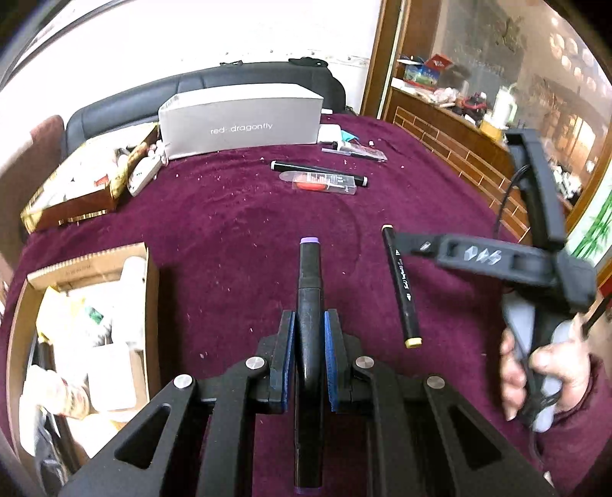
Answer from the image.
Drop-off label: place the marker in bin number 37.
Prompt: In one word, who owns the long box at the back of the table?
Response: Unknown

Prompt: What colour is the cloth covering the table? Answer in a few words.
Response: Dark purple or maroon

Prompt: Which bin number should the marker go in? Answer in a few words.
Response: Bin number 37

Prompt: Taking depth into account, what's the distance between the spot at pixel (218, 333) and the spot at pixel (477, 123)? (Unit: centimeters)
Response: 116.2 centimeters.

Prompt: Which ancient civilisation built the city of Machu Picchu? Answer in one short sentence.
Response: The Inca built Machu Picchu.

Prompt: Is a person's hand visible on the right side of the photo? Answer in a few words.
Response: Yes, it is

